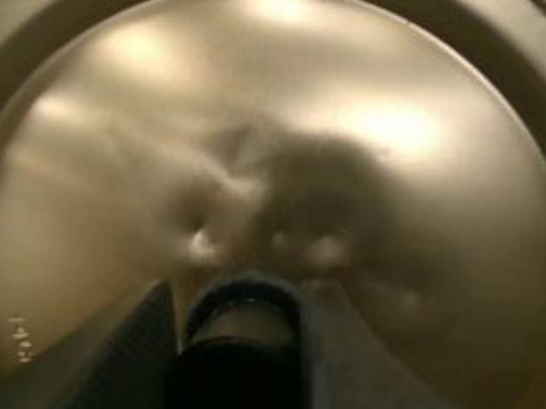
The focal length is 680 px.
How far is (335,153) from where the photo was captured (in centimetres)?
14.9

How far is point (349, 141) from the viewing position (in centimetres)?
14.9

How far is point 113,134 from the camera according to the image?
0.506 feet

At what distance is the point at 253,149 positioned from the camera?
0.494 ft

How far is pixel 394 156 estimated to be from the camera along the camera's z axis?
5.85 inches

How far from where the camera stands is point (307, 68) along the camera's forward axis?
0.149 metres
